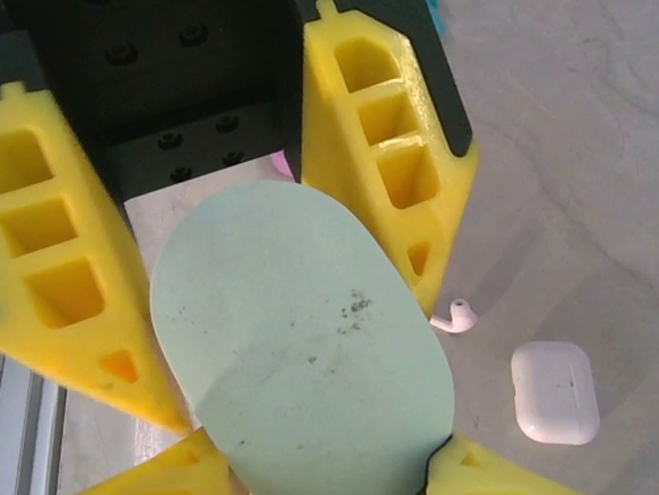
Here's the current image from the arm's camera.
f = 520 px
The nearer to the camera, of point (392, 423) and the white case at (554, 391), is point (392, 423).
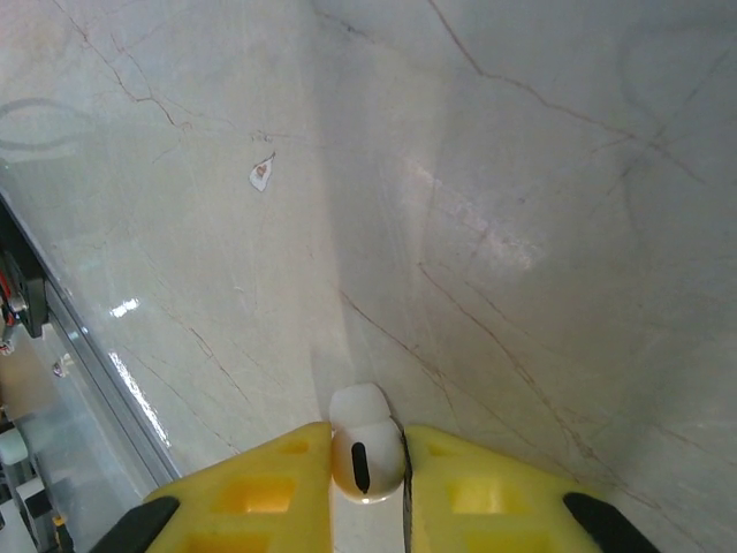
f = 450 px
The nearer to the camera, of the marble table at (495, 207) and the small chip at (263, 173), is the marble table.
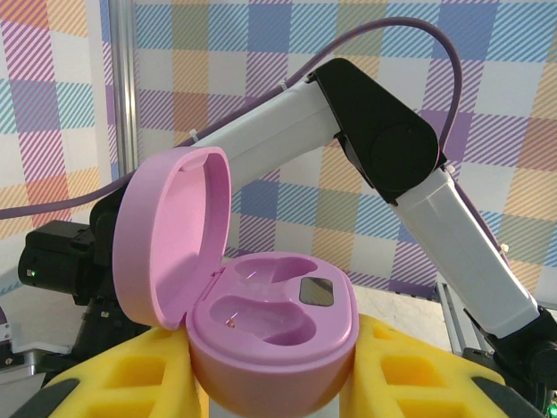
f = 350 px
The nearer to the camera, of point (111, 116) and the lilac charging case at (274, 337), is the lilac charging case at (274, 337).
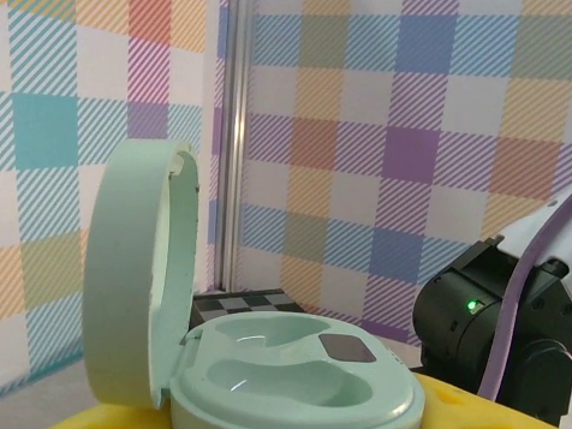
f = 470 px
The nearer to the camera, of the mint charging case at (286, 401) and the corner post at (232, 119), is the mint charging case.
